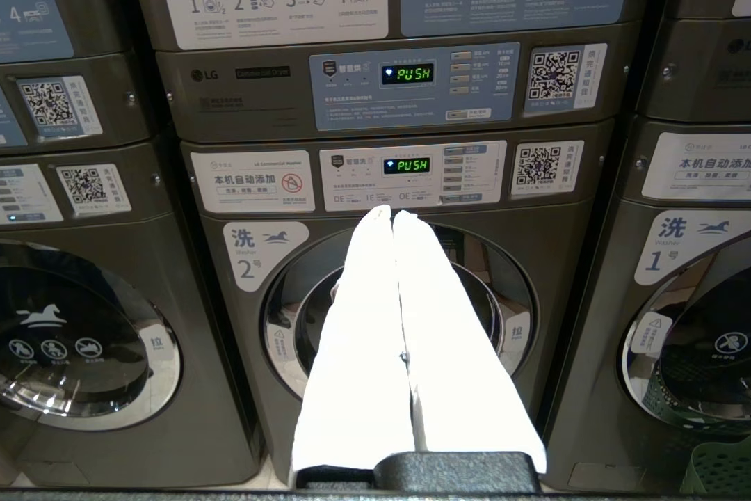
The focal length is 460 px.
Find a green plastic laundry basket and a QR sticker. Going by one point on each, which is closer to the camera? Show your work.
Green plastic laundry basket: at (747, 468), depth ≈ 97.9 cm
QR sticker: at (91, 181), depth ≈ 74.7 cm
Depths: 74.7 < 97.9
Answer: QR sticker
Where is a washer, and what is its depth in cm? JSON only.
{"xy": [63, 328], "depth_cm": 94.6}
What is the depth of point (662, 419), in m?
0.992
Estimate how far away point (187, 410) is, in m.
1.084
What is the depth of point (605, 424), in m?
1.029
